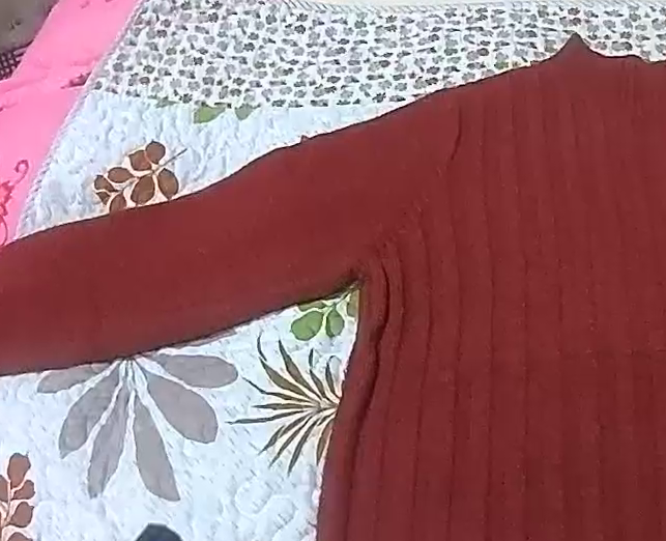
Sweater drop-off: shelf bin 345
- The point at [15, 282] is how far from the camera? (Unit: mm) Roughly is fine.
= 489
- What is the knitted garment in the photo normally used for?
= Keeping the upper body warm
- Looking at this photo, is the dark red knitted sweater located at [612, 402] or the leaf-patterned quilt located at [178, 402] farther from where the picture was taken?
= leaf-patterned quilt
- Give the depth of the point at [430, 5] relative to the camera. (Unit: mm) Roughly is fine.
= 652
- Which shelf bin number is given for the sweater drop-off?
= Bin 345
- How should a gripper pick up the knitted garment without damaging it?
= Grip a fold of the fabric gently and lift slowly so the knit does not snag or stretch.
- Of the point at [219, 37] and the point at [18, 483], which one is farther from the camera?
= point at [219, 37]
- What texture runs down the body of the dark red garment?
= Vertical ribbed lines
